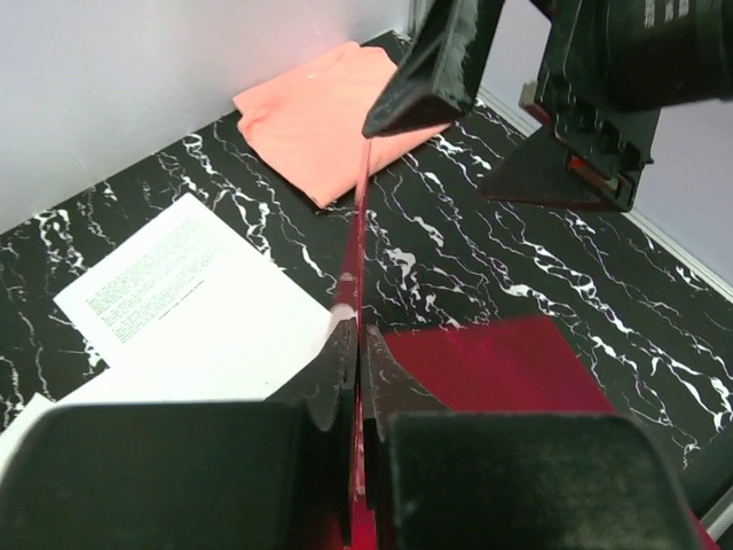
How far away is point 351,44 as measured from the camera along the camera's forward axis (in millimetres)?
698

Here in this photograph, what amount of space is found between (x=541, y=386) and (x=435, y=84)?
15.38 inches

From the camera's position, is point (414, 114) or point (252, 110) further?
point (252, 110)

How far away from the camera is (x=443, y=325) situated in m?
0.501

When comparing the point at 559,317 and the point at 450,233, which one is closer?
the point at 559,317

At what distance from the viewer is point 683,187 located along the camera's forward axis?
517mm

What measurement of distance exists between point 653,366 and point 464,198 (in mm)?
287

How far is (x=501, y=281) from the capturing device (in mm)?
523

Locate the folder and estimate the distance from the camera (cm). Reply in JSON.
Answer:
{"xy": [504, 364], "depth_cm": 47.8}

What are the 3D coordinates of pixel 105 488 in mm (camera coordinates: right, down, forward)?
(-18, 14, 30)

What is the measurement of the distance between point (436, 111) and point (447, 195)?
41.8 cm

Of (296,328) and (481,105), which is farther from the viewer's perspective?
(481,105)

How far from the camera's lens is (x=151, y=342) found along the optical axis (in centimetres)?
50.7

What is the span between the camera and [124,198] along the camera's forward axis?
0.602m

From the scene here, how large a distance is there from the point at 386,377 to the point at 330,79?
0.651m

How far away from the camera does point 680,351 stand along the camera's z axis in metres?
0.477

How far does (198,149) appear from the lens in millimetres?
637

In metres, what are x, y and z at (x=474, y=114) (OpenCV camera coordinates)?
(0.154, -0.239, 0.645)
